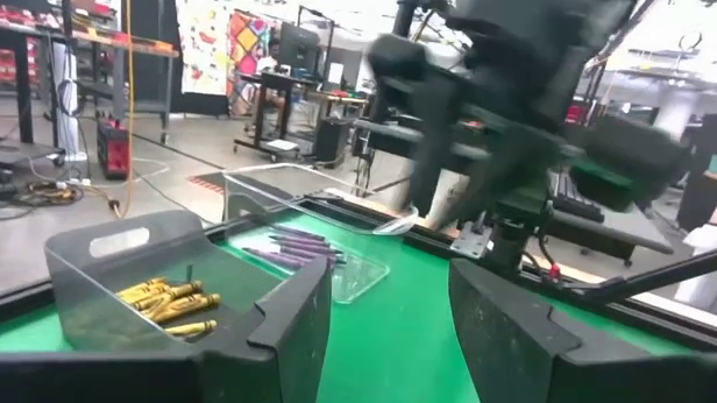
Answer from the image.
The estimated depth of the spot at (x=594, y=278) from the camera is 0.66 m.
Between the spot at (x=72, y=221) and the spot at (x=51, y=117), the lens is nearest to the spot at (x=72, y=221).
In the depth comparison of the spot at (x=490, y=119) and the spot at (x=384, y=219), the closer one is the spot at (x=490, y=119).
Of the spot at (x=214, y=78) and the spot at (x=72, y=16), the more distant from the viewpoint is the spot at (x=214, y=78).
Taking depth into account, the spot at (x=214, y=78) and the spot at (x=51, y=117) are 2.83 m apart.
